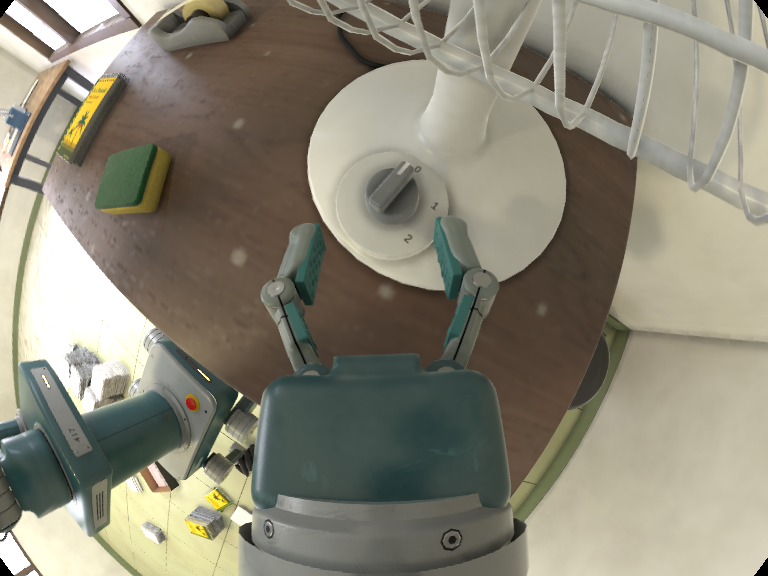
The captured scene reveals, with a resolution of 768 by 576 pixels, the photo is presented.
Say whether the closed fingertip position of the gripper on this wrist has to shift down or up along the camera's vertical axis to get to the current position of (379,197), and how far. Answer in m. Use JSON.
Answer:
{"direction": "up", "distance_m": 0.027}

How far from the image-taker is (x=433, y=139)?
0.155 m

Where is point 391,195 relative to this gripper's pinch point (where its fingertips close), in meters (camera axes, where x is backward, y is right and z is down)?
(-0.022, 0.006, -0.029)

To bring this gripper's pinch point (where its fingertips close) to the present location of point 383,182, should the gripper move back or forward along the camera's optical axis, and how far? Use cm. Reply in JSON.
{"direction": "forward", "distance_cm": 2.2}

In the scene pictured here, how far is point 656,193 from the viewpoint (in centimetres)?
28.2

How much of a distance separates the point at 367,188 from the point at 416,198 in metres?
0.028

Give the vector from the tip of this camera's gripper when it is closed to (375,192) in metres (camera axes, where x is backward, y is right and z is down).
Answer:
(-0.022, -0.002, -0.030)

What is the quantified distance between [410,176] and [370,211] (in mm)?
31

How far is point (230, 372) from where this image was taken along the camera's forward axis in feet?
0.660

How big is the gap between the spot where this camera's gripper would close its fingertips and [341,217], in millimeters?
59

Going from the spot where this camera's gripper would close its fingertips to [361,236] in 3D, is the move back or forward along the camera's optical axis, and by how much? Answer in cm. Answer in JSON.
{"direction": "forward", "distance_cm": 4.7}

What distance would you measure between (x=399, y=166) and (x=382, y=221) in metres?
0.035

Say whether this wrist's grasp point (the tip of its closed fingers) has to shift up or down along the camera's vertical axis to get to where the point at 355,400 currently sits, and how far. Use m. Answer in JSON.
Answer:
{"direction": "down", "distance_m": 0.043}

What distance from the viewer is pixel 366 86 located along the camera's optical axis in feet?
0.620

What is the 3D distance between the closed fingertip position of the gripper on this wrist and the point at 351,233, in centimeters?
5.2

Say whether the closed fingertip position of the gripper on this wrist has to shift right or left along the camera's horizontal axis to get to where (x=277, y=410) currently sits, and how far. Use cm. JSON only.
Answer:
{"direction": "left", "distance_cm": 2.1}

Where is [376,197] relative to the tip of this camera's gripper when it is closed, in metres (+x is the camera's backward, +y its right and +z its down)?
(-0.021, -0.001, -0.027)

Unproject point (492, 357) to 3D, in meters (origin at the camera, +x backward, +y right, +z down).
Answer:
(-0.196, 0.081, 0.052)

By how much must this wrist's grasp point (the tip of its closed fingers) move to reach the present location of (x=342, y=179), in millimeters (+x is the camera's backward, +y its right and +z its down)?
(-50, -24, -49)

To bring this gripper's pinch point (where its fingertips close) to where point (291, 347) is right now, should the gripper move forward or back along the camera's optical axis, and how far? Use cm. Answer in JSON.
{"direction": "back", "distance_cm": 3.7}
